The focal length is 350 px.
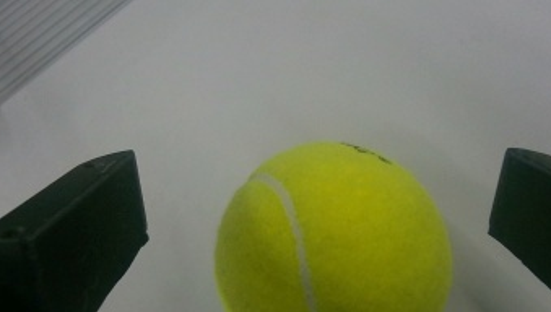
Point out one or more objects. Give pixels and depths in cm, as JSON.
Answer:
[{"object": "ball", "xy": [335, 249], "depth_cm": 7.4}]

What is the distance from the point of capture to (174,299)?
0.14 m

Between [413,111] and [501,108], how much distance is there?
3.4cm

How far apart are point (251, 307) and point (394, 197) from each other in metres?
0.04

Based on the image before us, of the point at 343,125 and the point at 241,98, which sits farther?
the point at 241,98

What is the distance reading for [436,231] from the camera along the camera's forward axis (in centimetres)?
8.3

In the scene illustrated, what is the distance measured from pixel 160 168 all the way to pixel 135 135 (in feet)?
0.09

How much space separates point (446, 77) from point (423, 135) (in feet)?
0.10

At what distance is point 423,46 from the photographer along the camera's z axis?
0.16m

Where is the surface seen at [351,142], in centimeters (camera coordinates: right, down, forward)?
(3.3, -0.6, 15.3)

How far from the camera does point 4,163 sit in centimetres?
20.7

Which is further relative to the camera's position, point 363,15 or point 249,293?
point 363,15

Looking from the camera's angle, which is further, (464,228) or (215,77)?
(215,77)

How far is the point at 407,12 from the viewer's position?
0.17 m

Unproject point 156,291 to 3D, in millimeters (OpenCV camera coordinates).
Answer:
(-50, 57, 148)

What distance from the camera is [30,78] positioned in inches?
9.03

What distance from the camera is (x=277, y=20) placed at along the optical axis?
0.640 ft

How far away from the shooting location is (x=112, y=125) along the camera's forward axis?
19.5cm
